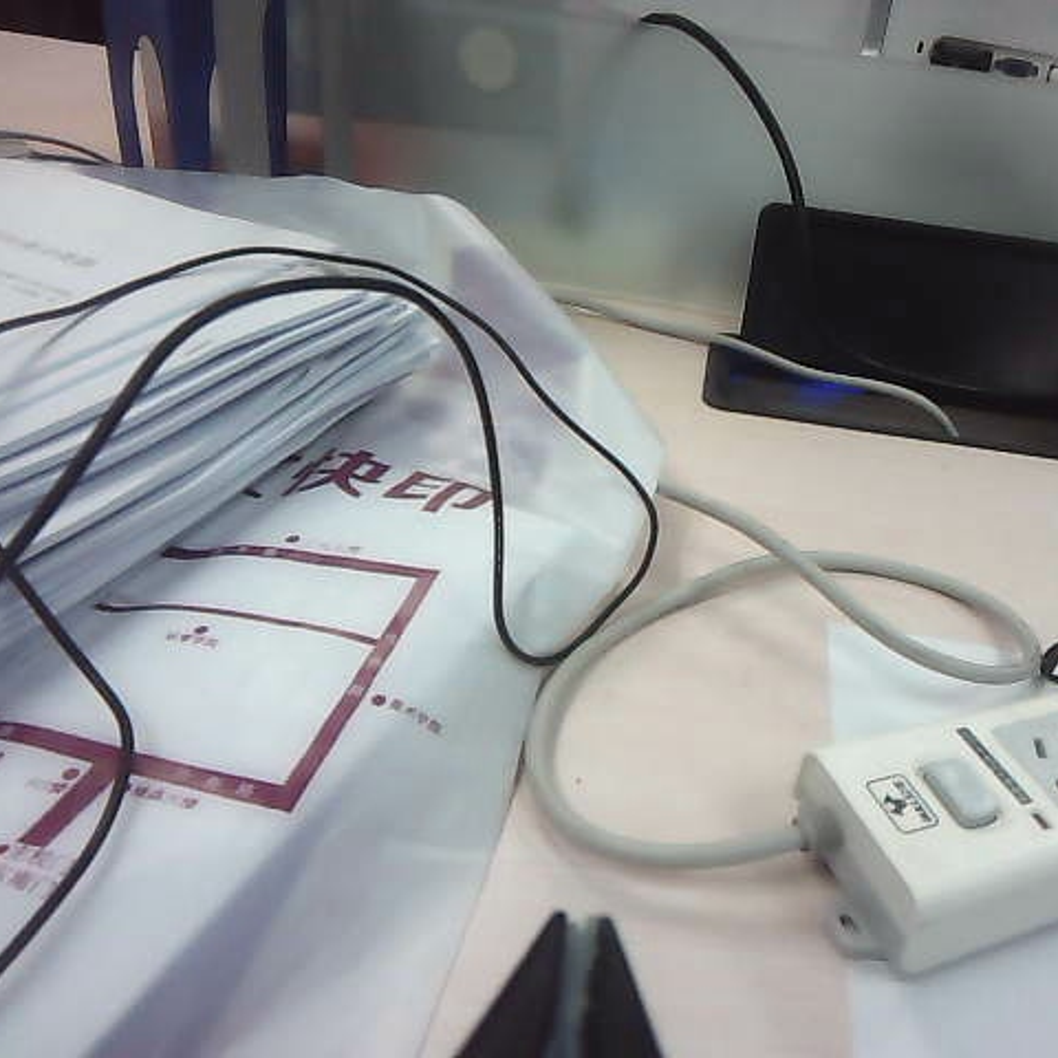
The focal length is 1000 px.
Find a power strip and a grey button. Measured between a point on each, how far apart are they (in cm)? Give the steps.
Power strip: at (970, 832), depth ≈ 26.0 cm
Grey button: at (955, 783), depth ≈ 27.3 cm
Offset in the image plane ≈ 0.9 cm
Depth offset = 27.3 − 26.0 = 1.3 cm
Total distance = √(offset in the image plane² + depth offset²) = √(0.9² + 1.3²) = 1.6 cm
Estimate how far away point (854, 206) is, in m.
0.63
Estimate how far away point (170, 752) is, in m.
0.25
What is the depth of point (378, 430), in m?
0.40
